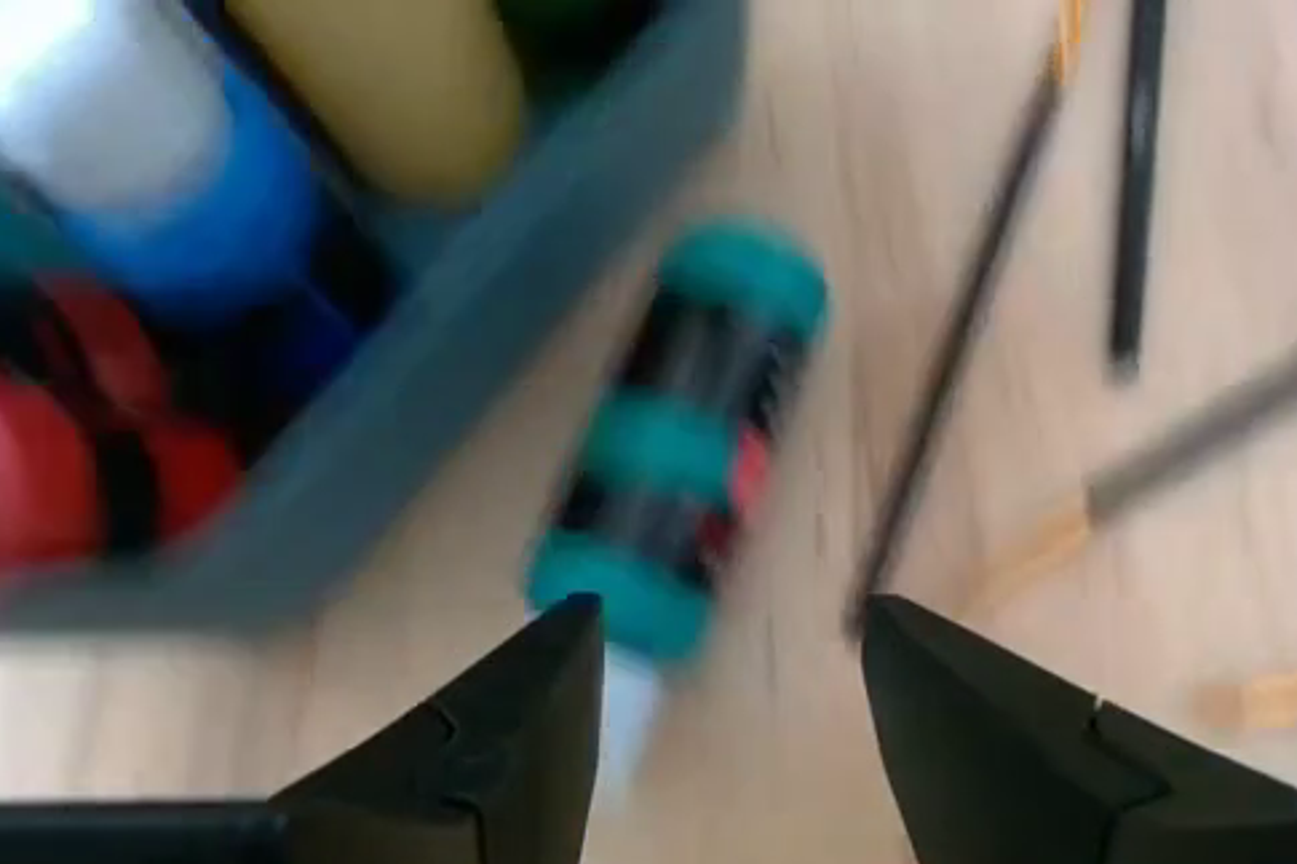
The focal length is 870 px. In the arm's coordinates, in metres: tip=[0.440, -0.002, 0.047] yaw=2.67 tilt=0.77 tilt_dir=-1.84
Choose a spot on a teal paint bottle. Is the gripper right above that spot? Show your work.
Teal paint bottle: at (680, 440)
Spot straight below the gripper: (771, 704)
Error right in the picture ≈ -0.010 m
Error up in the picture ≈ 0.037 m
Picture right, in the arm's axes = (cos(yaw), sin(yaw)) = (cos(2.67), sin(2.67)) = (-0.891, 0.454)
Picture up, in the arm's axes = (-sin(yaw), cos(yaw)) = (-0.454, -0.891)
Move = error right · picture right + error up · picture up = -0.010 · (-0.891, 0.454) + 0.037 · (-0.454, -0.891) = (-0.008, -0.038) m
Goal = tip + move = (0.440, -0.002) + (-0.008, -0.038) = (0.432, -0.040) m
Distance to move = √((-0.008)² + (-0.038)²) = 0.039 m
Lined up (within 0.02 m)? 0.039 ≥ 0.02, so no
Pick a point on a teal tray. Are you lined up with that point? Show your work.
Teal tray: at (466, 349)
Spot straight below the gripper: (771, 704)
Error right in the picture ≈ -0.047 m
Error up in the picture ≈ 0.057 m
Picture right, in the arm's axes = (cos(yaw), sin(yaw)) = (cos(2.67), sin(2.67)) = (-0.891, 0.454)
Picture up, in the arm's axes = (-sin(yaw), cos(yaw)) = (-0.454, -0.891)
Move = error right · picture right + error up · picture up = -0.047 · (-0.891, 0.454) + 0.057 · (-0.454, -0.891) = (0.016, -0.072) m
Goal = tip + move = (0.440, -0.002) + (0.016, -0.072) = (0.456, -0.074) m
Distance to move = √(0.016² + (-0.072)²) = 0.074 m
Lined up (within 0.02 m)? 0.074 ≥ 0.02, so no
